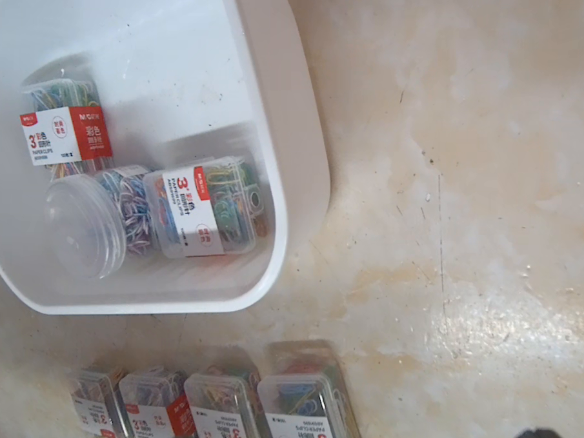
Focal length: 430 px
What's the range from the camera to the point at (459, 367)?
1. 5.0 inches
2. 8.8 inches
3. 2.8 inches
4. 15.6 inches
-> 2. 8.8 inches
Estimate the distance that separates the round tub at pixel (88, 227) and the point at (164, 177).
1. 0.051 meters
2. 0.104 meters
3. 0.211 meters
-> 1. 0.051 meters
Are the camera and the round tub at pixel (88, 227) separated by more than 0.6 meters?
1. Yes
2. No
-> 2. No
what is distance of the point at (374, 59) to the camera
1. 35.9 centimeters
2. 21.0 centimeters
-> 2. 21.0 centimeters
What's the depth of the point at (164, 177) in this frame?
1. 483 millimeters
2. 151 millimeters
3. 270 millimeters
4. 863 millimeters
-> 3. 270 millimeters
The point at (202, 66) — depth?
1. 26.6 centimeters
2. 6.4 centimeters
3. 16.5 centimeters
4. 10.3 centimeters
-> 1. 26.6 centimeters
